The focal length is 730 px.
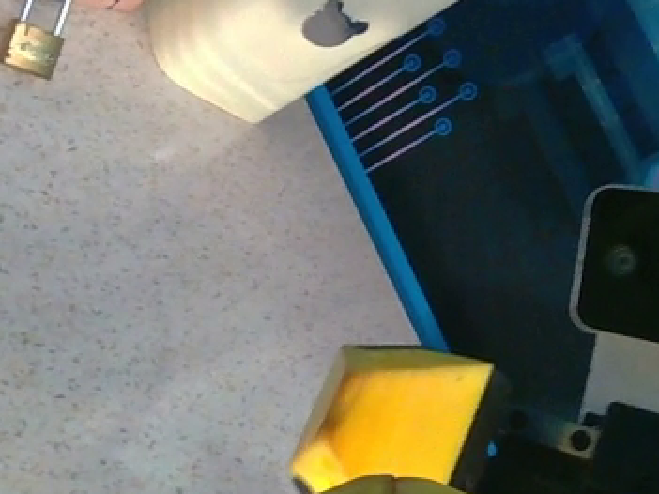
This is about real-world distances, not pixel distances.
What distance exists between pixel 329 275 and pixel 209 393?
19.4cm

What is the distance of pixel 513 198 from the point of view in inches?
27.59

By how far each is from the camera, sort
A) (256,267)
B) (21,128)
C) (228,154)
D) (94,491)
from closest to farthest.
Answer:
(94,491)
(21,128)
(256,267)
(228,154)

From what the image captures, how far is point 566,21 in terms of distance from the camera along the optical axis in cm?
66.1

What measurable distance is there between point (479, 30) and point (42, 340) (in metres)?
0.512

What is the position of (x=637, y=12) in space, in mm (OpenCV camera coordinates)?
(273, -209, 629)

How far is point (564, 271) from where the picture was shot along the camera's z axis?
683mm

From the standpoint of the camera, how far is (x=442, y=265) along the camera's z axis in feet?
2.444

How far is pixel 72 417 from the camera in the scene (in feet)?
1.171

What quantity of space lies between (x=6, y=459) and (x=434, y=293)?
0.498 meters

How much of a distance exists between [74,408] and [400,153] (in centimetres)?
47.7

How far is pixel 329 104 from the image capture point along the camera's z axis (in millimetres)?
778

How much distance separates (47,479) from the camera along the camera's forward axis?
0.332 m

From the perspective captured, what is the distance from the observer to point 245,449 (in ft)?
1.438

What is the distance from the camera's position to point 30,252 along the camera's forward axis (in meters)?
0.380

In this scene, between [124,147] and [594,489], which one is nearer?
[594,489]

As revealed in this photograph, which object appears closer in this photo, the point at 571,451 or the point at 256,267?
the point at 571,451

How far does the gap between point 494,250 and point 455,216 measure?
5.3 centimetres

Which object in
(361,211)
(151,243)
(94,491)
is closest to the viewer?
(94,491)

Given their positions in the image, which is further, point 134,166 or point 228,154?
point 228,154

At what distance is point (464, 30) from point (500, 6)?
4.1 centimetres

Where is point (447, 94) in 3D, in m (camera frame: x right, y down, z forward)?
(0.119, -0.152, 0.725)

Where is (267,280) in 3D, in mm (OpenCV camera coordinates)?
(-44, 24, 532)
